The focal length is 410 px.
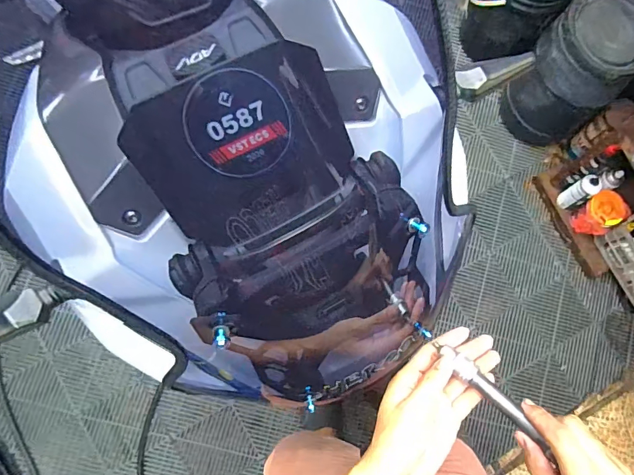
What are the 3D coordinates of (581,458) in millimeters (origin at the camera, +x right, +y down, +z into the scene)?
(205, 172, 281)

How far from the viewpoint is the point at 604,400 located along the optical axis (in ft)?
4.030

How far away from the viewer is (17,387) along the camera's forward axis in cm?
130.2

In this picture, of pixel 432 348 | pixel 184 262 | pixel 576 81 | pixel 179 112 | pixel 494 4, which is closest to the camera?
pixel 179 112

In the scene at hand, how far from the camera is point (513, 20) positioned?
128.2cm

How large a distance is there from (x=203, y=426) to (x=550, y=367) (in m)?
1.134

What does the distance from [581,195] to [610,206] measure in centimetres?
9.9

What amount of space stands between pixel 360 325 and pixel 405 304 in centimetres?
5.2

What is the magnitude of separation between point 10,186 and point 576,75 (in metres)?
1.352

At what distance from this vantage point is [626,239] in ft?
3.863

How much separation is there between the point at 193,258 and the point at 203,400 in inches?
42.96

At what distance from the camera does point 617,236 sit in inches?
47.38

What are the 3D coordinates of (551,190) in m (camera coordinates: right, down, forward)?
(0.799, -0.158, 1.330)

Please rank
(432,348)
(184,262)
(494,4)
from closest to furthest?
(184,262) → (432,348) → (494,4)

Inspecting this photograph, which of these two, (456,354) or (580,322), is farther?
(580,322)

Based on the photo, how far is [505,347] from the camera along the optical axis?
1299 millimetres

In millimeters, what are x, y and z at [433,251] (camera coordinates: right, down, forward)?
(151, 20, 515)

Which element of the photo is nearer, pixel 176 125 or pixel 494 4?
pixel 176 125

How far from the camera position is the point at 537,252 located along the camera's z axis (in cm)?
136.5

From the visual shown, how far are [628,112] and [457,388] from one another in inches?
48.62

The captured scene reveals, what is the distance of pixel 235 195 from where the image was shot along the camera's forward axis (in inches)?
12.94

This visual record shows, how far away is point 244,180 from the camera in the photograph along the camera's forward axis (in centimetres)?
32.6

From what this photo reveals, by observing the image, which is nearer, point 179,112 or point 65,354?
point 179,112
